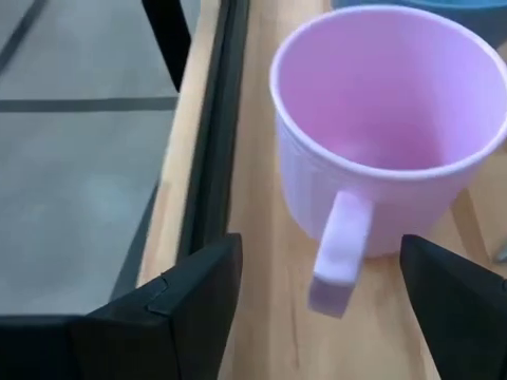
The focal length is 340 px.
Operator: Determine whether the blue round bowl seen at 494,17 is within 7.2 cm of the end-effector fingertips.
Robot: nope
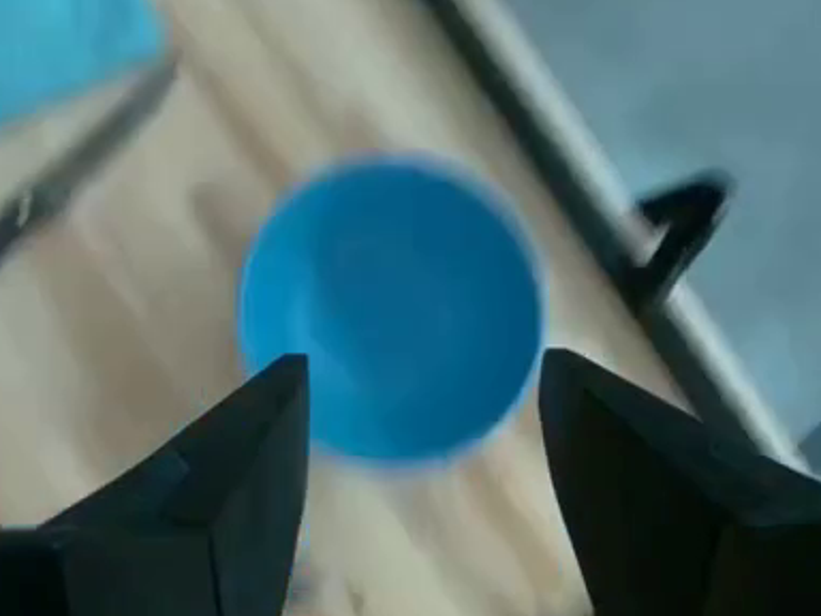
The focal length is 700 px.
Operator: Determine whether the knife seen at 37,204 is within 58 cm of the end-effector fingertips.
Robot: yep
